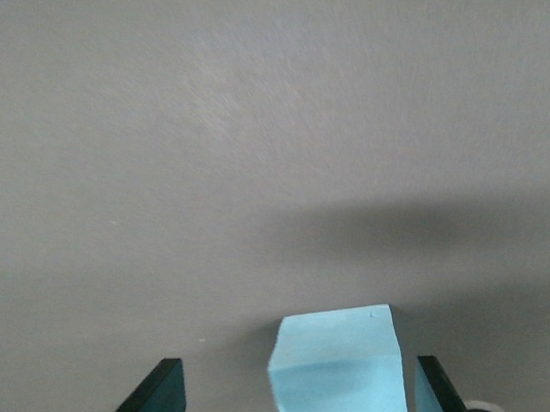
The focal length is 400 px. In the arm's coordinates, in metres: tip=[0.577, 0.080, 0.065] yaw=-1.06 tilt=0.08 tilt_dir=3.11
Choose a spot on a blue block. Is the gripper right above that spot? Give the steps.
Blue block: at (340, 393)
Where the gripper would land: (303, 373)
Error right in the image ≈ 0.016 m
Error up in the image ≈ -0.009 m
Image right, in the arm's axes = (cos(yaw), sin(yaw)) = (cos(-1.06), sin(-1.06)) = (0.489, -0.872)
Image up, in the arm's axes = (-sin(yaw), cos(yaw)) = (0.872, 0.489)
Move = error right × image right + error up × image up = 0.016 × (0.489, -0.872) + (-0.009) × (0.872, 0.489) = (0.000, -0.018) m
New position = tip + move = (0.577, 0.080) + (0.000, -0.018) = (0.577, 0.062) m
Distance to move = √(0.000² + (-0.018)²) = 0.018 m
Lined up (within 0.02 m)? 0.018 < 0.02, so yes
